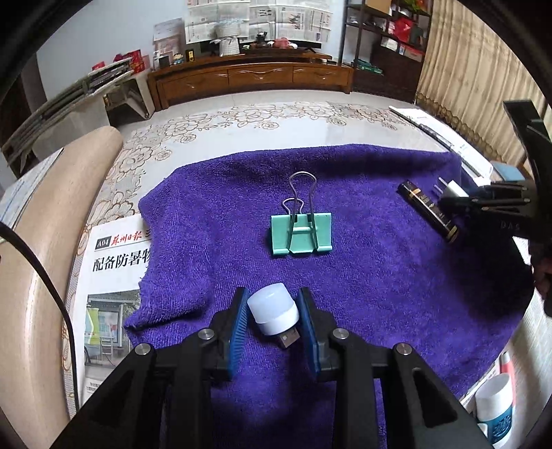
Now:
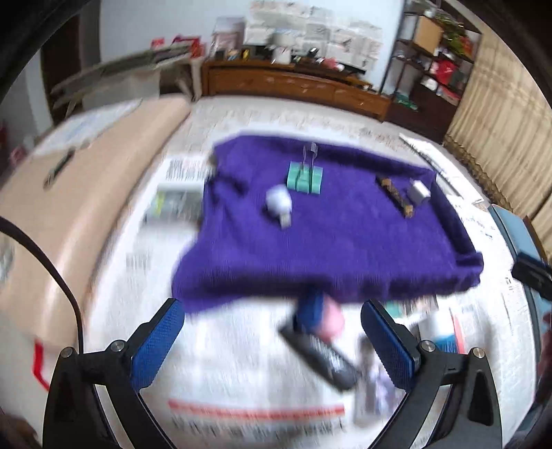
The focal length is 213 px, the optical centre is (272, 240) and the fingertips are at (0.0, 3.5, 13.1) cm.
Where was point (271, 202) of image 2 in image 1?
[259, 310]
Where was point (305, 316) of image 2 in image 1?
out of view
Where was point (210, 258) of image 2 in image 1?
out of view
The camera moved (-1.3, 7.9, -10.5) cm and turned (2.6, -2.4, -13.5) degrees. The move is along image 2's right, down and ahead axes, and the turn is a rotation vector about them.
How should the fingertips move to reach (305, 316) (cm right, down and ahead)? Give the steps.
Same point in image 1: out of view, so can't triangulate
Estimated depth ≈ 14.1 cm
Right of the camera ≈ 2.3 cm
Down from the camera ≈ 5.3 cm
Offset = (right, down, depth) − fingertips = (2.3, 5.3, 14.1) − (0.0, 3.5, 13.1) = (2.3, 1.8, 1.0) cm
Between the fingers? no
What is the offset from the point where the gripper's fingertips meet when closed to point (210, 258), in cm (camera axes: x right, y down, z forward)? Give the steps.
Same point in image 1: out of view, so can't triangulate
Estimated depth ≈ 14.7 cm
Right of the camera = (x − centre x) × depth ÷ focal length = (210 − 272) × 14.7 ÷ 213 = -4.3 cm
Down from the camera = (y − centre y) × depth ÷ focal length = (258 − 240) × 14.7 ÷ 213 = 1.2 cm
Offset = (right, down, depth) − fingertips = (-4.3, 1.2, 14.7) − (0.0, 3.5, 13.1) = (-4.3, -2.3, 1.6) cm
Between the fingers? no
